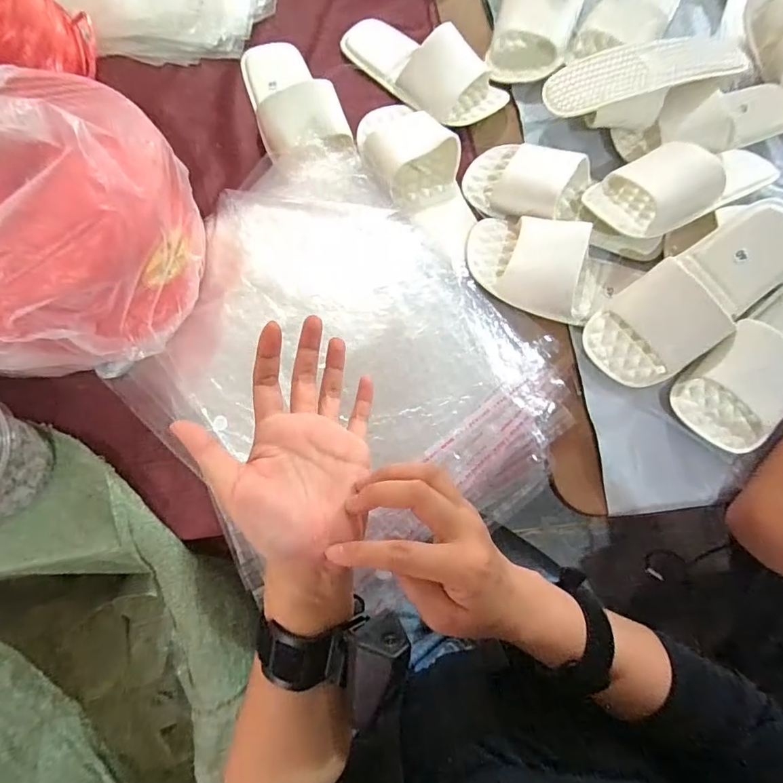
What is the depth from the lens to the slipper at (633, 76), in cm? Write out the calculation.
Edges: (541, 96), (737, 45)
Actual size parallel to the image plane: about 23.6 cm
Size in pixels = sqrt((737 - 541)^2 + (96 - 45)^2) = 203 px
Focal length: about 450 px
Depth = focal length * actual size / size in pixels = 450 * 23.6 / 203 = 52.3 cm
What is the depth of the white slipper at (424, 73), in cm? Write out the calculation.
Edges: (367, 19), (492, 115)
Actual size parallel to the image plane: about 19.7 cm
Size in pixels = sqrt((492 - 367)^2 + (115 - 19)^2) = 158 px
Depth = focal length * actual size / size in pixels = 450 * 19.7 / 158 = 56.1 cm
